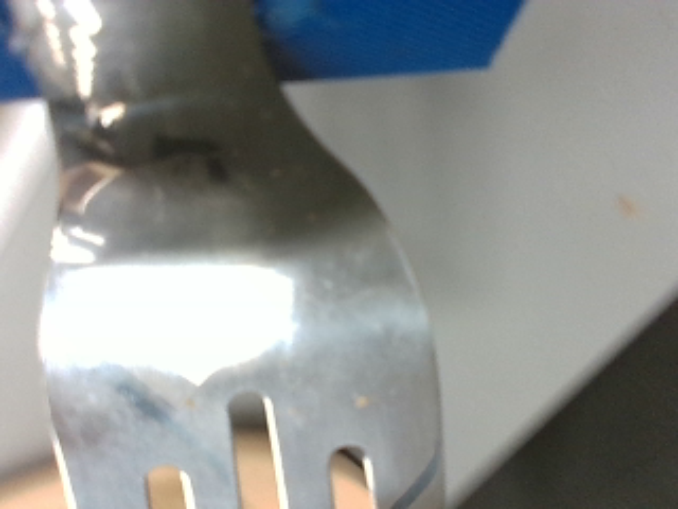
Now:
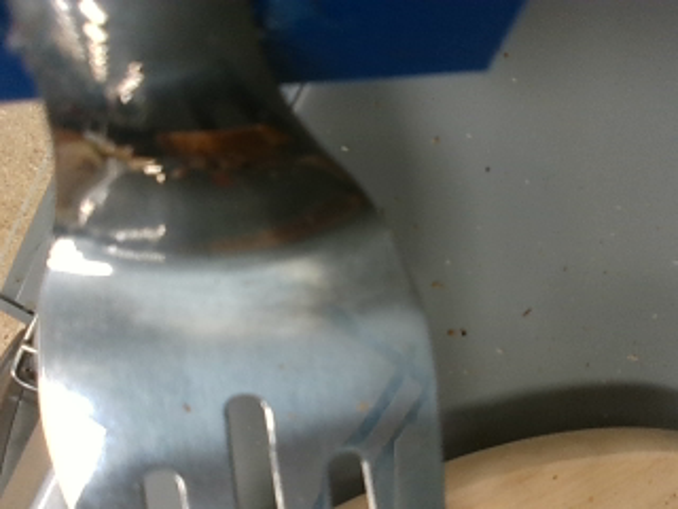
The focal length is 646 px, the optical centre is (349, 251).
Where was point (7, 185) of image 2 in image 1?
out of view
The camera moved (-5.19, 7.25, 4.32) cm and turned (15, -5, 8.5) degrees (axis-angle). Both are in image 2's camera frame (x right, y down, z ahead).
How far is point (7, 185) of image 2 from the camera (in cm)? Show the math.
Same point in image 1: out of view, so can't triangulate
Depth by eye ≈ 34.6 cm
